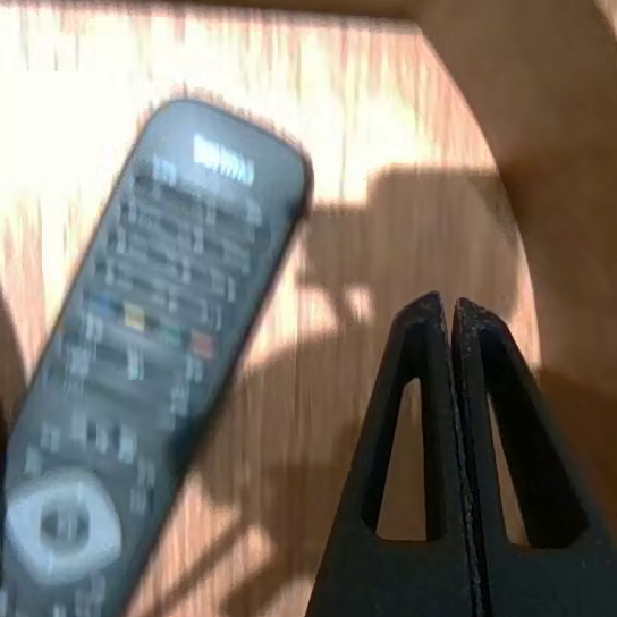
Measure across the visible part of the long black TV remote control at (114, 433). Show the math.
Physical span ≈ 5.5 cm
Edges: (26, 394), (187, 466)
Span in the image = sqrt((187 - 26)^2 + (466 - 394)^2) = 176 px
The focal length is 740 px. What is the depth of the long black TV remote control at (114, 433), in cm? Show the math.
Distance = focal length * physical span / span in the image = 740 * 5.5 / 176 = 23.1 cm
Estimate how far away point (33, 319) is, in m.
0.237
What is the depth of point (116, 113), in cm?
22.6
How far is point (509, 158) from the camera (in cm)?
21.9
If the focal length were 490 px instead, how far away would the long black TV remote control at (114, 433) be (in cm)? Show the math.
Distance = focal length * physical span / span in the image = 490 * 5.5 / 176 = 15.3 cm
